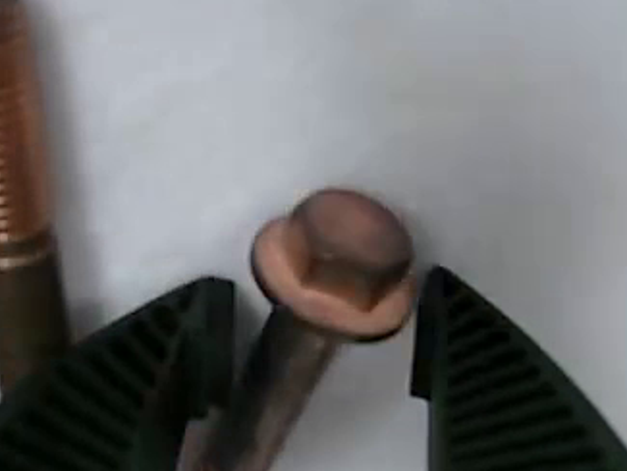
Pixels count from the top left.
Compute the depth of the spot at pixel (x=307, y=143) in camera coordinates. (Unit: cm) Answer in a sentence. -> I'd say 11.1 cm.
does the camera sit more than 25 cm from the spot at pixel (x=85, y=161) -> no
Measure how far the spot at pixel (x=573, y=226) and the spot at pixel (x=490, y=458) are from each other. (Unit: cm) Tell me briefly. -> Estimated: 4.4 cm.
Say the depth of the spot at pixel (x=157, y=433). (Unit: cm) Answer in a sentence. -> The camera is 10.6 cm from the spot at pixel (x=157, y=433).
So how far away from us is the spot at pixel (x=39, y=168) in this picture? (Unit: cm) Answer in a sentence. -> It's about 9.9 cm away.
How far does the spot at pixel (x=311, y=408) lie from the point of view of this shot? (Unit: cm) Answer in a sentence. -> It's roughly 13.9 cm from the lens.
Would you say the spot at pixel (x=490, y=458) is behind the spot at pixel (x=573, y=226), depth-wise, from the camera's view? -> no
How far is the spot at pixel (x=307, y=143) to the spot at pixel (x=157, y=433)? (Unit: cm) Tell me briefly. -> About 4.0 cm apart.
